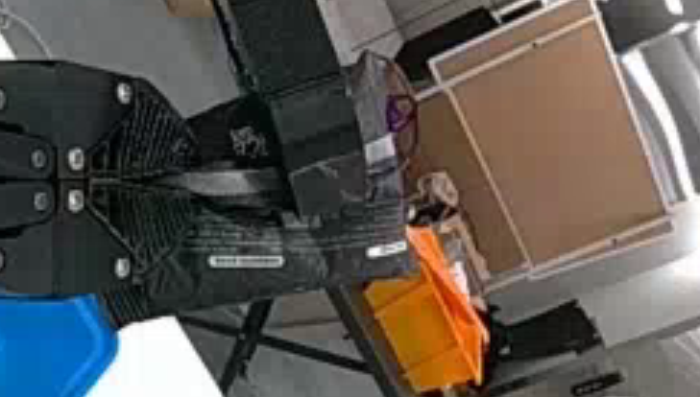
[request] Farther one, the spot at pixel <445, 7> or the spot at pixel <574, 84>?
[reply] the spot at pixel <445, 7>
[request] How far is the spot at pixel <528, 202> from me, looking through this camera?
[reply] ~11.6 ft
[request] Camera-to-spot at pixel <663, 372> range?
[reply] ~15.5 ft
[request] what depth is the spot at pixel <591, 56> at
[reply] ~10.6 ft
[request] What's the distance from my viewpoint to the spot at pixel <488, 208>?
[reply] ~11.8 ft
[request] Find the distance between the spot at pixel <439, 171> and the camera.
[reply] ~11.6 ft
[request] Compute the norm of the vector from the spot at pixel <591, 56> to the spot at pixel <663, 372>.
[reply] ~9.3 ft
